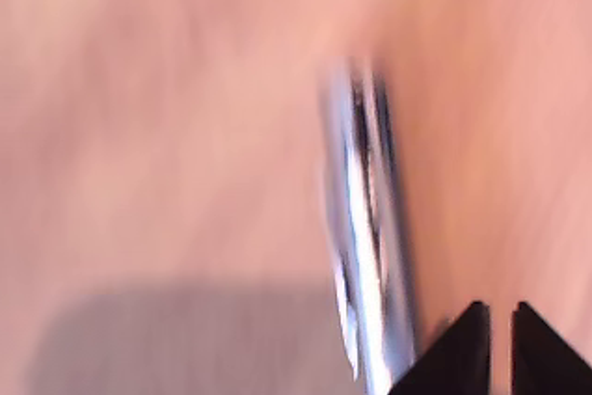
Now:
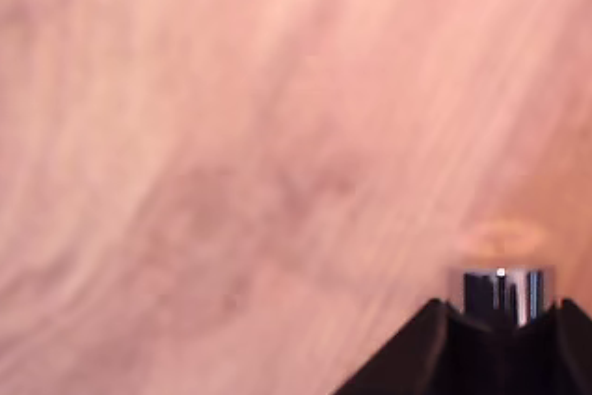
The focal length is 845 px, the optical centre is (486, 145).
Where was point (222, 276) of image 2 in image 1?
[140, 73]
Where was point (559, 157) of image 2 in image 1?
[394, 18]
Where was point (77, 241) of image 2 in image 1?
[28, 34]
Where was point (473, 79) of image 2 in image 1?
out of view
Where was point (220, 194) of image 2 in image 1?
[141, 13]
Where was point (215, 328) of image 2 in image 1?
[132, 109]
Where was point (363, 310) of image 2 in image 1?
[243, 108]
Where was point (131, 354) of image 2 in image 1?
[68, 121]
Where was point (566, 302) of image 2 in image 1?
on the gripper
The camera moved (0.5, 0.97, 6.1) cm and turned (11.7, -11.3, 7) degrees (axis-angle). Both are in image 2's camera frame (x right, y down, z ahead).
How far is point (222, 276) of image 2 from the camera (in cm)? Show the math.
Same point in image 1: (140, 73)
Lens distortion: small
With the camera's turn undone = (140, 73) rotated by (-11.7, 11.3, -7) degrees = (325, 276)
Shift in x = 325 - 222 = 103 px
Pixels from centre = 325 - 486 = -161 px
Depth = (focal length * move right - pixels from centre * move ahead) / shift = (845 * 0.5 - (-161) * 6.1) / 103 = (422.5 - (-982.1)) / 103 = 1404.6 / 103 = 13.6 cm
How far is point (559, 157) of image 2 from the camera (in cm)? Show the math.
Same point in image 1: (394, 18)
Lens distortion: small
With the camera's turn undone = (394, 18) rotated by (-11.7, 11.3, -7) degrees = (557, 194)
Shift in y = 194 - 157 = 37 px
Pixels from centre = 194 - 145 = 49 px
Depth = (focal length * move down - pixels from centre * move ahead) / shift = (845 * 0.97 - 49 * 6.1) / 37 = (819.65 - 298.9) / 37 = 520.75 / 37 = 14.1 cm
